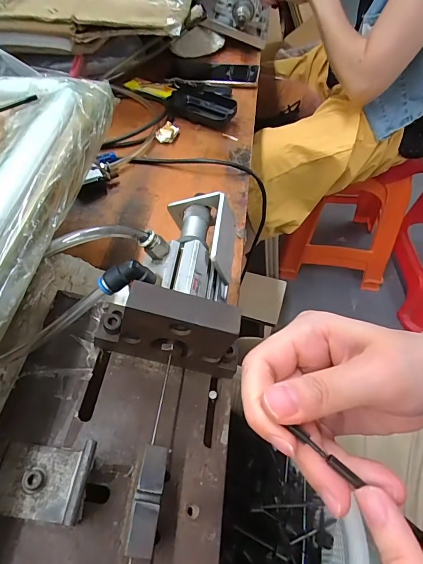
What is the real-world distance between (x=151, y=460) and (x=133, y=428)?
39 millimetres

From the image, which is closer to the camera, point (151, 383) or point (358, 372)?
point (358, 372)

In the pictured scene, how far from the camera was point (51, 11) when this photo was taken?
477 millimetres

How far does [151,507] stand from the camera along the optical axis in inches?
7.54

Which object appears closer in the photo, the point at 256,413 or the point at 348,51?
the point at 256,413

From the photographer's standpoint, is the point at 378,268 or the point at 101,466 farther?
the point at 378,268

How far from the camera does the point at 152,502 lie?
0.194 meters

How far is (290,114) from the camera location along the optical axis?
0.989 metres

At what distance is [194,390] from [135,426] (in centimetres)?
4.8

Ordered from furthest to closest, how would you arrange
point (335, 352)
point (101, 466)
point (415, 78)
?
point (415, 78), point (101, 466), point (335, 352)

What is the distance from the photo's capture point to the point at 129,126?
21.26 inches

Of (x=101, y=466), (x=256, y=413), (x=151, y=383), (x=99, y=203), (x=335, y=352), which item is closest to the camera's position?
(x=256, y=413)

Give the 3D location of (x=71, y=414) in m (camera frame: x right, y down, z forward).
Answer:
(-0.091, 0.085, 0.231)

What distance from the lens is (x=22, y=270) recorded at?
7.76 inches

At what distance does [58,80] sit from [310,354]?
1.002ft

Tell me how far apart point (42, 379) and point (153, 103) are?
1.592ft

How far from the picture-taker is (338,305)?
121.4 centimetres

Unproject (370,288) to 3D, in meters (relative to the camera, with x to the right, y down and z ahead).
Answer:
(0.528, 0.019, 1.206)

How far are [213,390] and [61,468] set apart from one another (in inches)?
4.32

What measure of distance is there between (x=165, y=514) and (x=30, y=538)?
2.90 inches

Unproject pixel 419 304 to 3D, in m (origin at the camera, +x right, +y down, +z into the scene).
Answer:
(0.614, 0.062, 1.079)

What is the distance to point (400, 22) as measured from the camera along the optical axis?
55.3 cm

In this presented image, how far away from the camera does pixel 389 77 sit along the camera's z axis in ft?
2.156
